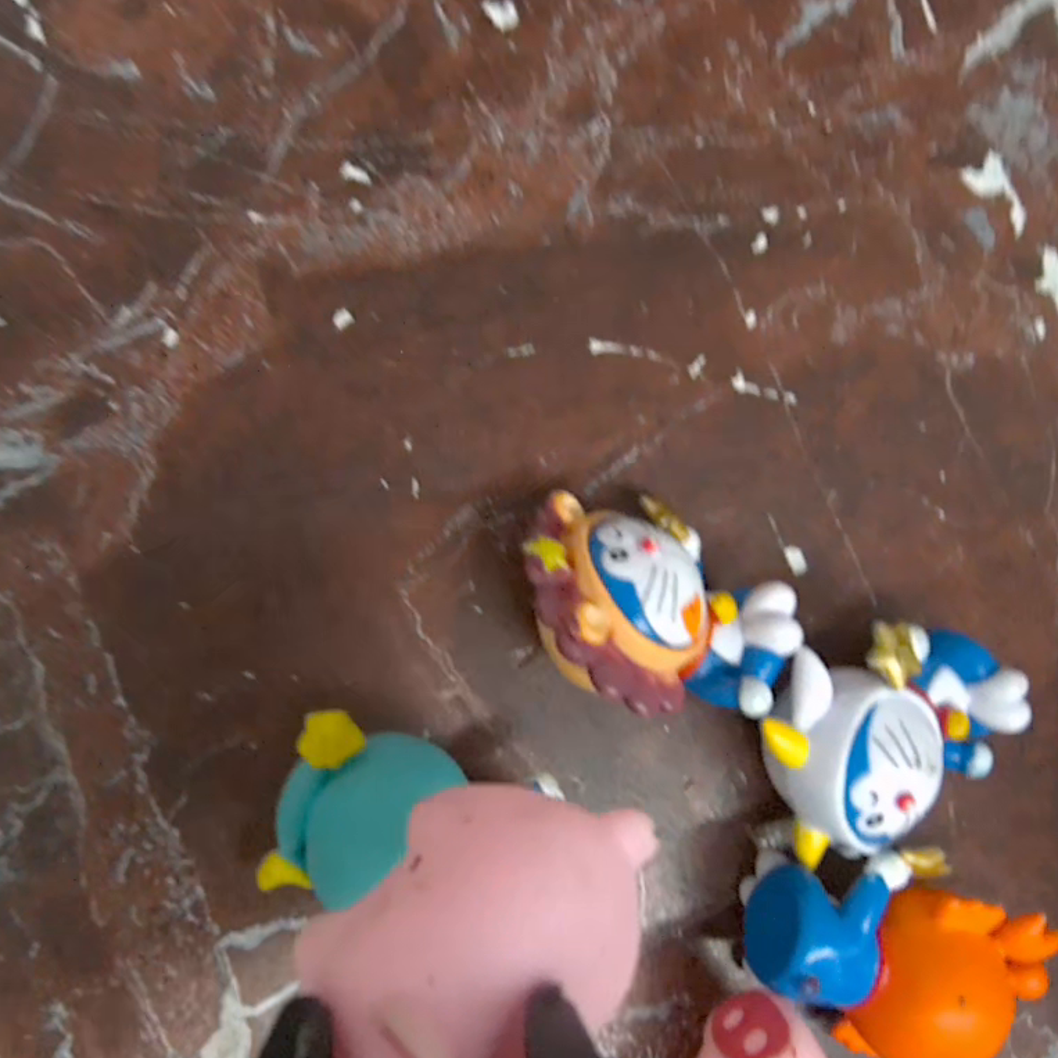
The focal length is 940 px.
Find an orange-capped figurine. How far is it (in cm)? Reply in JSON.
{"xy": [965, 954], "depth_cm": 15.6}
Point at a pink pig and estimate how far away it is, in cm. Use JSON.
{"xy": [502, 908], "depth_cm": 9.3}
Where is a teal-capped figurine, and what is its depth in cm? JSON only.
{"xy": [365, 775], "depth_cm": 14.5}
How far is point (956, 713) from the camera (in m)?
0.164
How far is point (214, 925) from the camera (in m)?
0.160
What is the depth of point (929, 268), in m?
0.193
